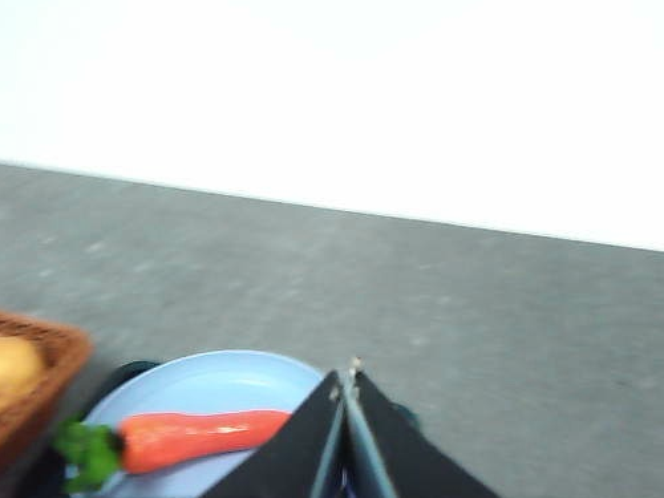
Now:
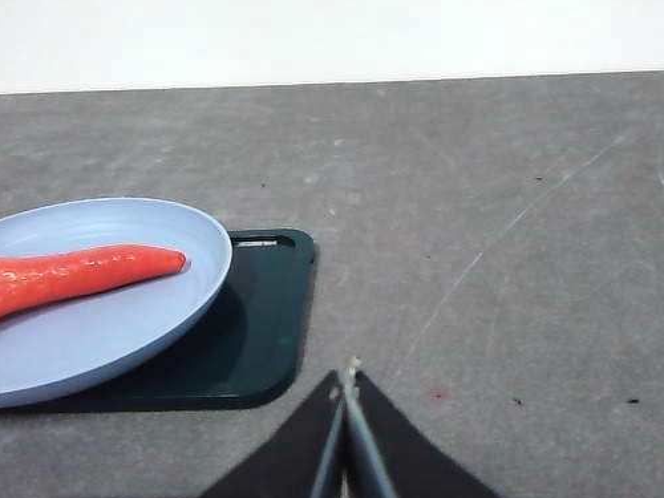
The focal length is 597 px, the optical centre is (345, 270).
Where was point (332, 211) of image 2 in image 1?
[436, 385]
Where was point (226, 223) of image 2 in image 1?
hidden
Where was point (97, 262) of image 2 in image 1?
[250, 425]
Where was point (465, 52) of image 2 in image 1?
[569, 217]
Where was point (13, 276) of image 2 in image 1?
[193, 432]
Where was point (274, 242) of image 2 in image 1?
hidden
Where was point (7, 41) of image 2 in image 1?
[173, 146]
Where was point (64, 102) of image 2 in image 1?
[211, 206]
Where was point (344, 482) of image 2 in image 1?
on the gripper
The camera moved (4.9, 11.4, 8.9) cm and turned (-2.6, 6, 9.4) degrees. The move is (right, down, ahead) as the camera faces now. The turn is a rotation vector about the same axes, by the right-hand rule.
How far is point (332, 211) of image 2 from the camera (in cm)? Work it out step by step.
In image 1: (436, 385)
Lens distortion: small
Without the rotation = (436, 385) rotated by (2.6, -6, -9.4) degrees = (388, 345)
Disparity in y = 345 − 211 = 134 px
Pixels from centre = 345 − 270 = 75 px
Depth = (focal length × move down − pixels from centre × move ahead) ÷ disparity = (597 × 11.4 − 75 × 8.9) ÷ 134 = (6805.8 − 667.5) ÷ 134 = 6138.3 ÷ 134 = 45.8 cm
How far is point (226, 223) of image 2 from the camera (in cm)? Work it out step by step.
In image 1: hidden, so can't triangulate
Depth by eye ≈ 44.9 cm
